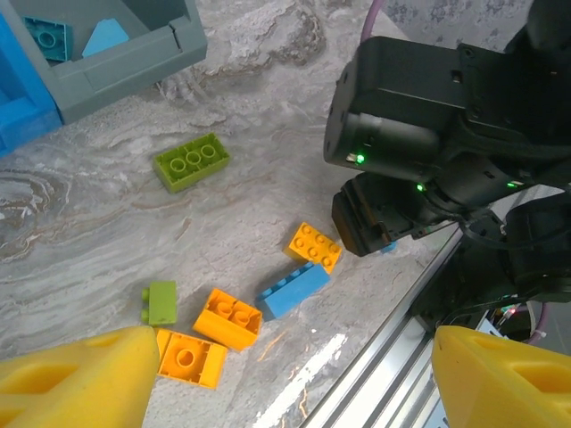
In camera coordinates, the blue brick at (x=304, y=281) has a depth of 30.8 centimeters.
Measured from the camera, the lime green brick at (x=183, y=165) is 31.9 centimeters away.
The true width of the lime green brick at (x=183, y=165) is 3.6 centimeters.
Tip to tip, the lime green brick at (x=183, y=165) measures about 6.6 centimeters.
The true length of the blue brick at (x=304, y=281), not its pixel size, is 6.6 centimeters.
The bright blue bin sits 25.3 centimeters from the camera.
